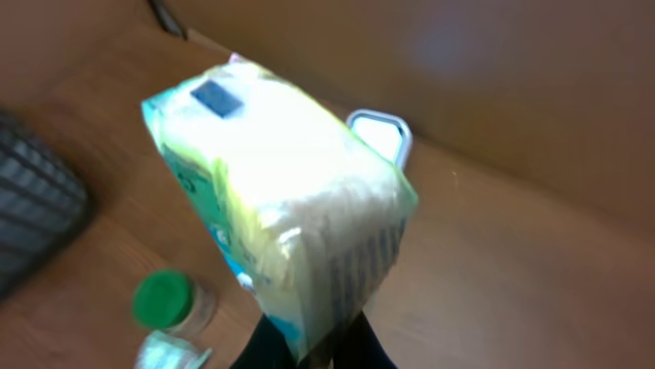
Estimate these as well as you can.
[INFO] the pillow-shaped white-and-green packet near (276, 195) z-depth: 7 centimeters
